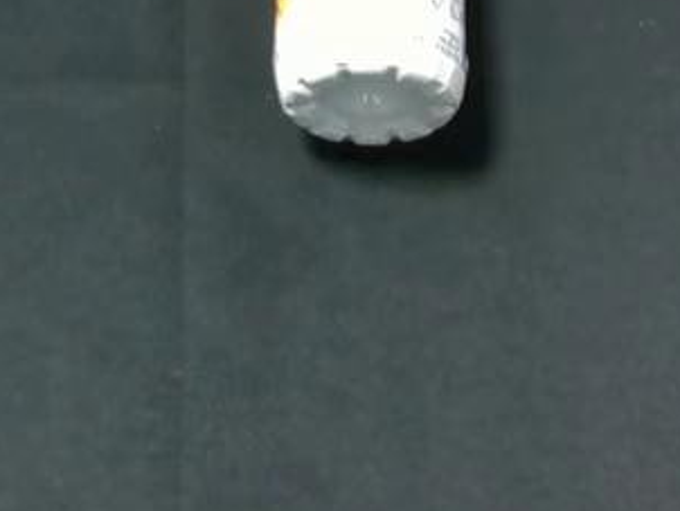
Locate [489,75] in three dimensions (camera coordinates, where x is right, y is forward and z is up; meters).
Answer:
(0.043, 0.389, 0.051)

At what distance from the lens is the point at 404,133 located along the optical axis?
1.209 feet

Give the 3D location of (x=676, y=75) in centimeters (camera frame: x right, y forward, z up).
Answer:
(9.5, 39.2, 5.1)

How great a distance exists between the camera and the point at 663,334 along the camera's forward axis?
1.197 ft

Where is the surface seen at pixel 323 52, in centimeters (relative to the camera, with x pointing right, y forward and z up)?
(-0.4, 33.9, 5.0)

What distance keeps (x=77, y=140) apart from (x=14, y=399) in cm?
7.4

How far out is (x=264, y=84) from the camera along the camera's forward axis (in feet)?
1.264

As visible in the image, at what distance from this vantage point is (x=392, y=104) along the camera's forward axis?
0.353 metres

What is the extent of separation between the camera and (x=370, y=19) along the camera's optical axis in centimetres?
33.9

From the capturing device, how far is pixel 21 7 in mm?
391

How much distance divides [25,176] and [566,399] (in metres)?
0.156

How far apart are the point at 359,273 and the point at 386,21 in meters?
0.070

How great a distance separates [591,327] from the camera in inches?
14.36

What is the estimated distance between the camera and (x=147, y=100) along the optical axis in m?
0.382

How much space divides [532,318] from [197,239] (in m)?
0.091

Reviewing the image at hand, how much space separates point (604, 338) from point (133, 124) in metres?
0.140

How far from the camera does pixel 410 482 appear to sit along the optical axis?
1.143 ft

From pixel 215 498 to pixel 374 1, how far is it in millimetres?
130
